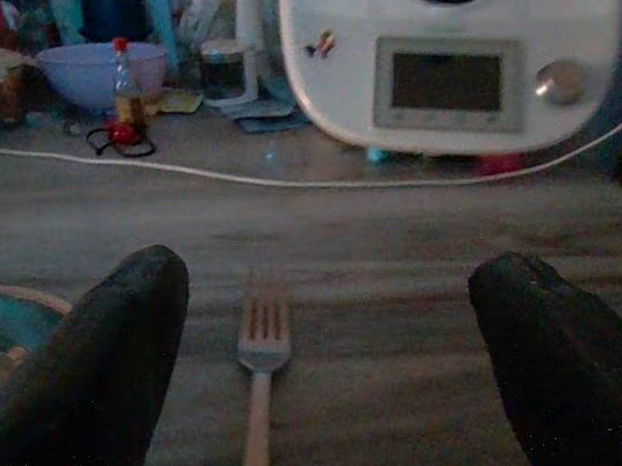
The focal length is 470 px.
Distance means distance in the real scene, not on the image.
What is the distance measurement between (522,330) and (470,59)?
358 millimetres

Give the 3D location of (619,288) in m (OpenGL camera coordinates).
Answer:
(0.161, -0.029, -0.250)

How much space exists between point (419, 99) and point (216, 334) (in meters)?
0.26

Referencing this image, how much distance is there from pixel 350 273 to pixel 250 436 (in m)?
0.11

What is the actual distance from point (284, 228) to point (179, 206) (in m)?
0.08

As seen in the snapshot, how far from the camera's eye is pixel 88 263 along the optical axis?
0.852 feet

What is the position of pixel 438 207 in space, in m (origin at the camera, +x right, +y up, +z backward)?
(0.087, 0.017, -0.326)

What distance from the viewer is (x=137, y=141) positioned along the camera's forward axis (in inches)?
16.72

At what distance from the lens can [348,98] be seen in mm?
379

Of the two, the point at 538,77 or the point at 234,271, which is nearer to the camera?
the point at 234,271

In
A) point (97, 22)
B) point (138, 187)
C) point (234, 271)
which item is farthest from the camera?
point (97, 22)

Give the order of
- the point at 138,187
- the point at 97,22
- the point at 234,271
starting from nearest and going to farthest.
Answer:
the point at 234,271, the point at 138,187, the point at 97,22

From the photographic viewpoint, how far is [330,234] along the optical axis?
0.29 metres

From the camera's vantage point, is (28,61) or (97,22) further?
(97,22)

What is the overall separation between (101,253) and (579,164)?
364mm

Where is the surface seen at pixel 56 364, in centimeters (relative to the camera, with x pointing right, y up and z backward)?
(-3.4, -1.7, -6.0)

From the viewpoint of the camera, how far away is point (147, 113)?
48.4 centimetres

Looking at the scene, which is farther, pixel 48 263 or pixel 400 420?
pixel 48 263

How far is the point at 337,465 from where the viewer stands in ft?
0.52

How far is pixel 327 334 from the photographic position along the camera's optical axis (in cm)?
21.4

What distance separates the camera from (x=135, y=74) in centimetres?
45.5

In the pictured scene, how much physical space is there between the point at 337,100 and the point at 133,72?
0.679 feet

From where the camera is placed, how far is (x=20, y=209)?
31.3cm
